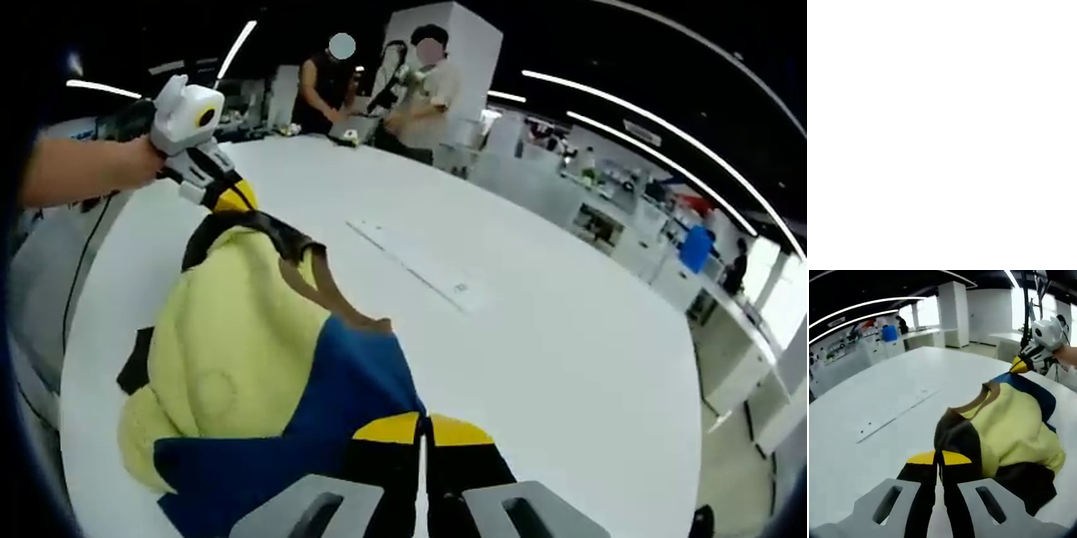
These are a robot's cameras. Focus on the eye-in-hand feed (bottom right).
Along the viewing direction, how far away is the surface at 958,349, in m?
3.57 m
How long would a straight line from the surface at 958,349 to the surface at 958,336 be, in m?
0.47 m
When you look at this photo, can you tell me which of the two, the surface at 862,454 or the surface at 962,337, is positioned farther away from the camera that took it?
The surface at 962,337
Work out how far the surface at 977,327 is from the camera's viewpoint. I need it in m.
3.80 m
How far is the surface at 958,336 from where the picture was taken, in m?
3.43 m
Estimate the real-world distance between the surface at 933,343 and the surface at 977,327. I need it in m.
2.50 m
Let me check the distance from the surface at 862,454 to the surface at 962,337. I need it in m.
4.27 m
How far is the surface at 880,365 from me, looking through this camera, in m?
0.66 m
